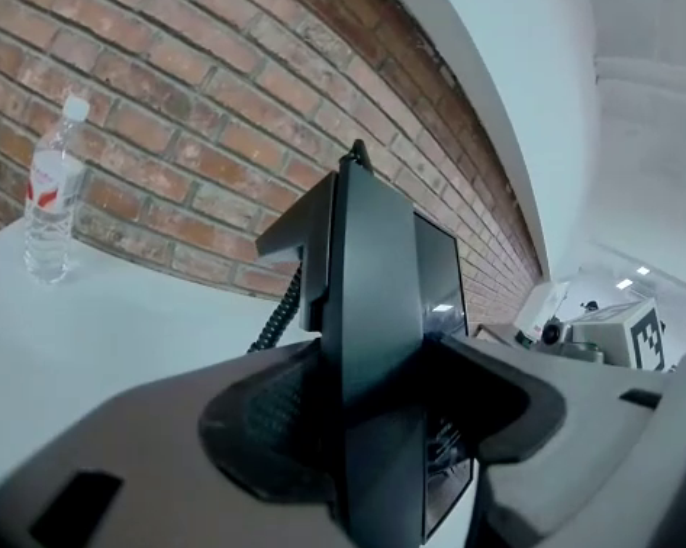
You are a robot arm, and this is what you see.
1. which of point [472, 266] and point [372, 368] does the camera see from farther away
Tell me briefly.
Point [472, 266] is deeper.
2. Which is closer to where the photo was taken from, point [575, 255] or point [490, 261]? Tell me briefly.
Point [490, 261] is closest.
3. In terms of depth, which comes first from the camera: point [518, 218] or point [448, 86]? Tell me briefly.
Point [448, 86] is nearer.
